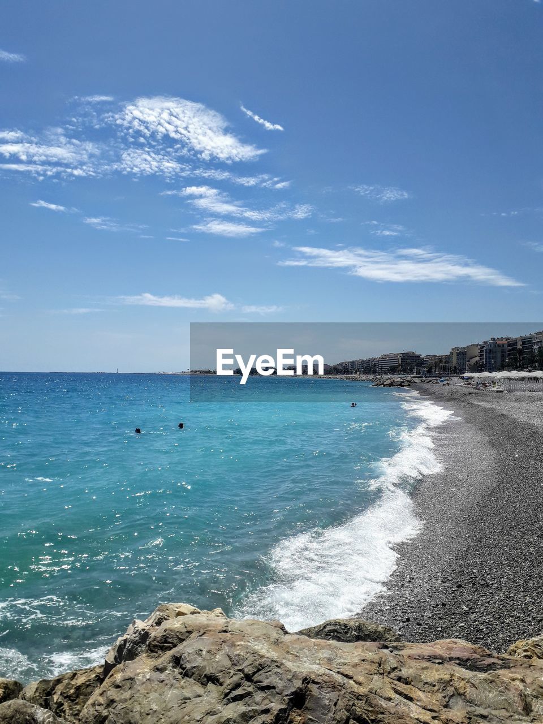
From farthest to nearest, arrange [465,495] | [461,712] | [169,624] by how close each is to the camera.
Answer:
1. [465,495]
2. [169,624]
3. [461,712]

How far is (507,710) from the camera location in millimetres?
3566

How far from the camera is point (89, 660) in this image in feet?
22.2

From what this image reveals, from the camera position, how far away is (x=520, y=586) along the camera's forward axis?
8.44m

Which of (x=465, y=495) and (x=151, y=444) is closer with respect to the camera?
(x=465, y=495)

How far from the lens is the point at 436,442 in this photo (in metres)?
27.5

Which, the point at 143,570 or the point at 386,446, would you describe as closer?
the point at 143,570

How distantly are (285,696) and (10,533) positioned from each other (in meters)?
12.0

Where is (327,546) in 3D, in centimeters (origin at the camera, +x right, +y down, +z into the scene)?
(151, 501, 1132)

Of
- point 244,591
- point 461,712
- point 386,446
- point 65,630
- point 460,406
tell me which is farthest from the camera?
point 460,406

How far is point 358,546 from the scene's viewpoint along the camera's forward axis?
11.2 m

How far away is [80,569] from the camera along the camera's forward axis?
32.8 ft

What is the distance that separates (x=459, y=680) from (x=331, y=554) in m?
7.25

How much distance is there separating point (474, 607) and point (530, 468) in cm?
1217

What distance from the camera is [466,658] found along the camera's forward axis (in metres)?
4.52

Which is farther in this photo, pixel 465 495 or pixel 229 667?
pixel 465 495

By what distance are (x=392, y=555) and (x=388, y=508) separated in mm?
3777

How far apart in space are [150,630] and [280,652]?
5.06 ft

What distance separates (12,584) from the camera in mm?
9344

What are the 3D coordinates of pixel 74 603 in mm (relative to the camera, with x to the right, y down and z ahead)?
(-4039, 4942, 8547)

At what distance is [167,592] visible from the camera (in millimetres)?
8875

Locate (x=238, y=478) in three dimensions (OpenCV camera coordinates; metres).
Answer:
(-1.50, 5.27, 18.92)

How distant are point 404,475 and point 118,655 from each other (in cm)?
1594
